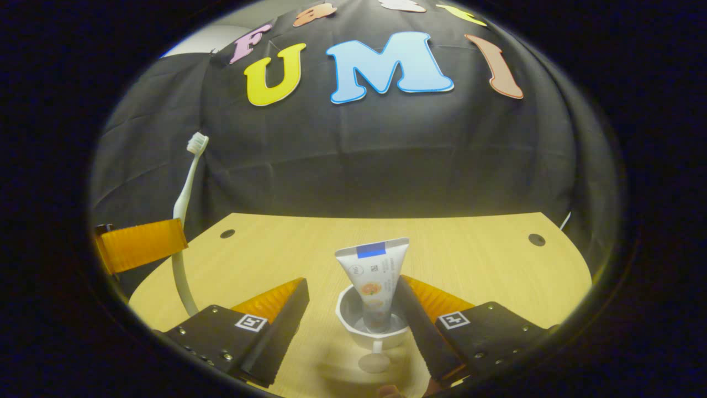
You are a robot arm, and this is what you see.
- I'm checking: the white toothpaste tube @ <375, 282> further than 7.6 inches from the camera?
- no
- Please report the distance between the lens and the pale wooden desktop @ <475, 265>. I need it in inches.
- approximately 9.4 inches
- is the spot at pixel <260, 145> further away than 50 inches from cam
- no
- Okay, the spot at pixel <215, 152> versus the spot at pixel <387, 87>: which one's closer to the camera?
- the spot at pixel <387, 87>
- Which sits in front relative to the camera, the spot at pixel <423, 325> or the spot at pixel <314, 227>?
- the spot at pixel <423, 325>
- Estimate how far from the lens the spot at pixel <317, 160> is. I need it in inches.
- approximately 20.6 inches
